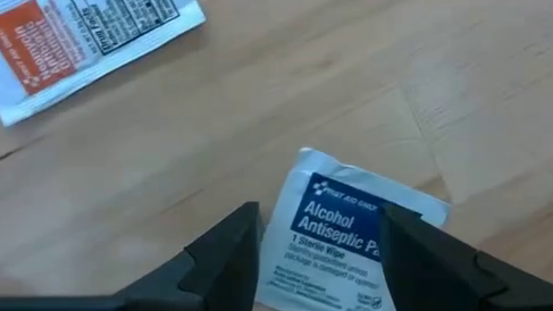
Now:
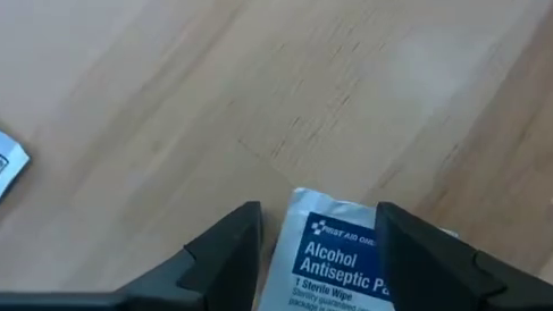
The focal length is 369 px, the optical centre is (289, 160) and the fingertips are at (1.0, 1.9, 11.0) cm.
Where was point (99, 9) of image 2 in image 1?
out of view
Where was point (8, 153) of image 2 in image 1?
[182, 6]
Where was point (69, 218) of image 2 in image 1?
[216, 96]
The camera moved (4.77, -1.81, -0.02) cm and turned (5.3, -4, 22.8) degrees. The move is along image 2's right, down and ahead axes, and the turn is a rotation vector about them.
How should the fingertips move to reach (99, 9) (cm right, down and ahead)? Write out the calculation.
In image 1: out of view, so can't triangulate
Depth: about 10.9 cm
Right of the camera = (x - centre x) * depth / focal length = (99 - 289) * 10.9 / 369 = -5.6 cm
Down from the camera = (y - centre y) * depth / focal length = (9 - 160) * 10.9 / 369 = -4.5 cm
From the fingertips = (right, down, depth) - fingertips = (-5.6, -4.5, 10.9) - (1.0, 1.9, 11.0) = (-6.6, -6.4, -0.1) cm
Would closing now pinch that exact spot? no
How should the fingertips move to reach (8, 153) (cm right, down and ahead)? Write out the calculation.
In image 1: (182, 6)
Lens distortion: small
Corrected for the turn = (182, 6) rotated by (-5.3, 4, -22.8) degrees = (169, 92)
Shift in x = 169 - 8 = 161 px
Pixels from centre = 169 - 289 = -120 px
Depth = (focal length * move right - pixels from centre * move ahead) / shift = (369 * 4.77 - (-120) * (-0.02)) / 161 = (1760.13 - 2.4) / 161 = 1757.73 / 161 = 10.9 cm
Right of the camera = (x - centre x) * depth / focal length = (8 - 289) * 10.9 / 369 = -8.3 cm
Down from the camera = (y - centre y) * depth / focal length = (153 - 160) * 10.9 / 369 = -0.2 cm
From the fingertips = (right, down, depth) - fingertips = (-8.3, -0.2, 10.9) - (1.0, 1.9, 11.0) = (-9.3, -2.1, -0.1) cm
Would closing now pinch that exact spot? no
